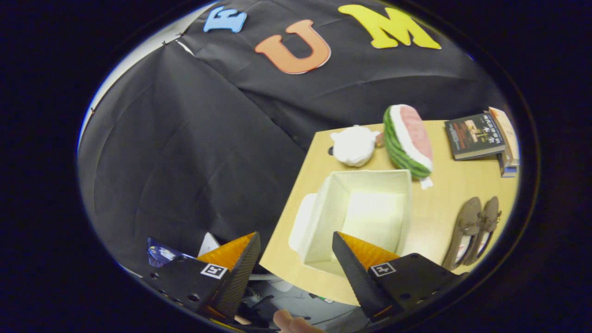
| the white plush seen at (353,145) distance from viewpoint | 48 cm. |
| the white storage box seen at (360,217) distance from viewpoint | 40 cm. |
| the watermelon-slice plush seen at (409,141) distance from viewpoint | 32 cm. |
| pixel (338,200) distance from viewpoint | 40 cm. |
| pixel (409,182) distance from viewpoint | 24 cm. |
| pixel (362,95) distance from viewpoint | 57 cm. |
